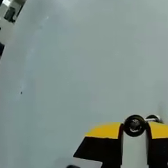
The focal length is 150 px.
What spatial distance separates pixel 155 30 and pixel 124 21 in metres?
0.063

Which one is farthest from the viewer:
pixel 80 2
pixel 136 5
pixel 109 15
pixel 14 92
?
pixel 14 92

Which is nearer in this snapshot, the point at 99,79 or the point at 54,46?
the point at 99,79

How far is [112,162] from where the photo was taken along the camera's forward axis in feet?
0.227

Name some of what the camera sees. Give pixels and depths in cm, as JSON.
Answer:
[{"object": "table", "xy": [164, 41], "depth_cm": 16.8}]

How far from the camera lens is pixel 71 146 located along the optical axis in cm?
24.8

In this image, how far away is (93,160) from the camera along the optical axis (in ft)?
0.234

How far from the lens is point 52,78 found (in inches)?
13.06

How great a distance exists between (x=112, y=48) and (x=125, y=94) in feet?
0.264

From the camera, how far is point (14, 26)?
2.777ft

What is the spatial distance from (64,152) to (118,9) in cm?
28.3

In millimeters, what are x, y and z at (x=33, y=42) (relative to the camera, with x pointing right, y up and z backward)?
(-183, 134, -481)

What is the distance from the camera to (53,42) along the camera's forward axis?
1.218 ft

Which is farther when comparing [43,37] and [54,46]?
[43,37]

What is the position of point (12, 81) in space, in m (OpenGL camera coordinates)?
(-0.292, -0.003, -0.547)

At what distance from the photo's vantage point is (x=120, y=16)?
234 mm

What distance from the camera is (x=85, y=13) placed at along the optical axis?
31.0 centimetres

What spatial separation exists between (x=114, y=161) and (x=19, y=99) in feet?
1.481
